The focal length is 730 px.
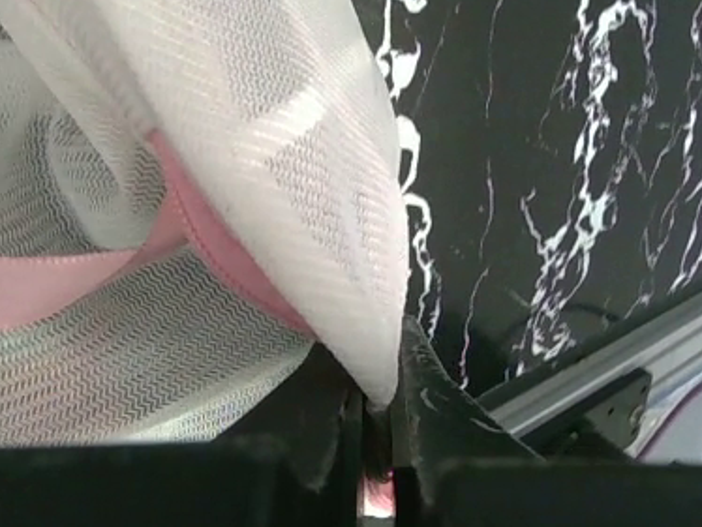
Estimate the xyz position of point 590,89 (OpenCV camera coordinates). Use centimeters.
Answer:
(12.5, -9.1, 37.1)

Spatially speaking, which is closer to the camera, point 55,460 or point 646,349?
point 55,460

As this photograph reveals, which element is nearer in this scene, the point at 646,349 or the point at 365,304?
the point at 365,304

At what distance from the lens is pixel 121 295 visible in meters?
0.160

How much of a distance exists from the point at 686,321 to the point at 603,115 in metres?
0.246

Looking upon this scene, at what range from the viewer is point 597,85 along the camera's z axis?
14.73 inches

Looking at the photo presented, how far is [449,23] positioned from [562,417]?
0.290 metres

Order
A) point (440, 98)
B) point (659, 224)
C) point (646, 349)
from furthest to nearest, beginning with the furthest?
point (646, 349) > point (659, 224) > point (440, 98)

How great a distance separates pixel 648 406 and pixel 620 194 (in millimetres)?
222

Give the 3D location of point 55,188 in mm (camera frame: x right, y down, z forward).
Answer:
(-67, -17, 168)

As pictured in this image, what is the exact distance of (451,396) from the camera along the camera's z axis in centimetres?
9.8

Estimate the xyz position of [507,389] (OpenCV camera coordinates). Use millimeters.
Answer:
(95, 76, 440)

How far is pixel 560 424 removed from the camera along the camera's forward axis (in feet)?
1.576

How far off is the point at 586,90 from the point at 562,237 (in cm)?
8.5

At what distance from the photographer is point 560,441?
0.480m

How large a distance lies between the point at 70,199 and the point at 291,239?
8.1 cm

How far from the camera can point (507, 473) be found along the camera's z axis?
35 millimetres

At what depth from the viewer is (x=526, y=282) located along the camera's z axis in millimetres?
406

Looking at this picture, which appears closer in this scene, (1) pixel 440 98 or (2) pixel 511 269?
(1) pixel 440 98

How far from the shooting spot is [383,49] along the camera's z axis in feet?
0.929

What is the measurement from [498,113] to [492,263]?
0.083 meters

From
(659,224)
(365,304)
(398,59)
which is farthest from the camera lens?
(659,224)

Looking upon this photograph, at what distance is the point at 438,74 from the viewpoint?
30.5cm
